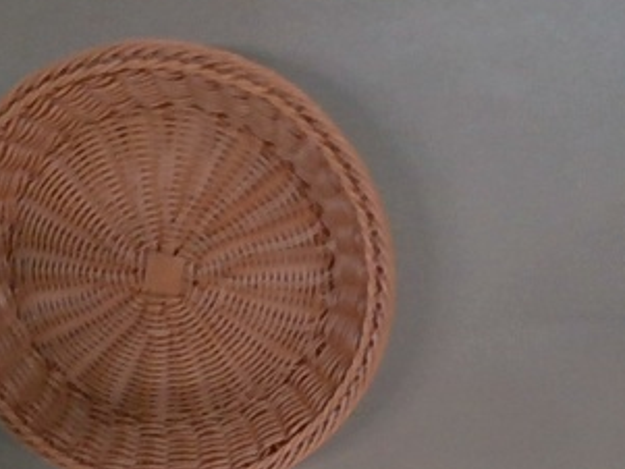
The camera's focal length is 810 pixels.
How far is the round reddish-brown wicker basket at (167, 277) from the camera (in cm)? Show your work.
Physical size: about 29.0 cm
Opposite edges: (8, 426), (322, 112)
Apparent size = sqrt((322 - 8)^2 + (426 - 112)^2) = 444 px
Distance from the camera = focal length * physical size / apparent size = 810 * 29.0 / 444 = 52.9 cm
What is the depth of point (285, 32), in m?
0.505
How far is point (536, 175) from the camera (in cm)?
52.0
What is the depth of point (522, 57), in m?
0.499
